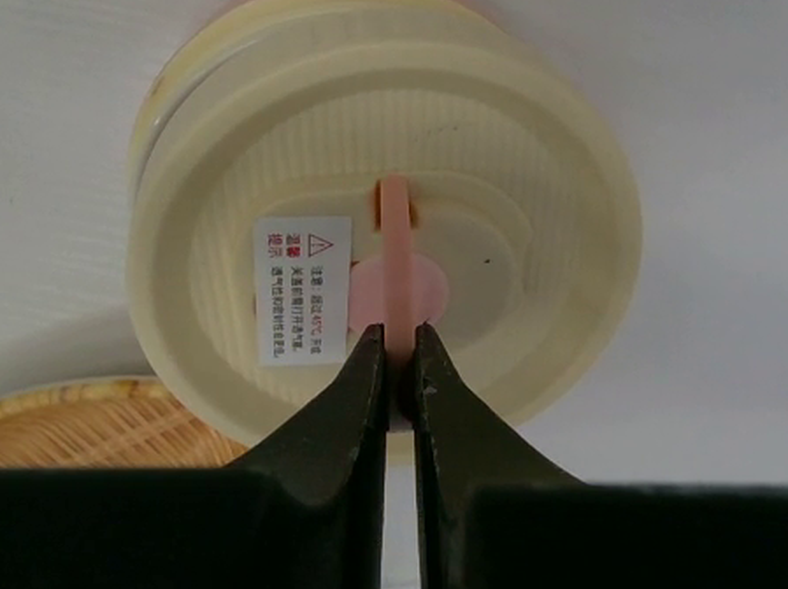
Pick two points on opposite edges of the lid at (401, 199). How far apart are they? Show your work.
Physical size ≈ 10.4 cm
Endpoints: (131, 220), (635, 181)
Apparent size = √((635 − 131)² + (220 − 181)²) = 506 px
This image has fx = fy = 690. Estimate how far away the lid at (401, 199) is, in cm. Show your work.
Distance from the camera = focal length × physical size / apparent size = 690 × 10.4 / 506 = 14.2 cm
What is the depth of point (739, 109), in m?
0.217
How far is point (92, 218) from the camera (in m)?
0.220
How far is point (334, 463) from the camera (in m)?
0.082
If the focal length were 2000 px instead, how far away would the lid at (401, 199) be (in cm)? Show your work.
Distance from the camera = focal length × physical size / apparent size = 2000 × 10.4 / 506 = 41.1 cm
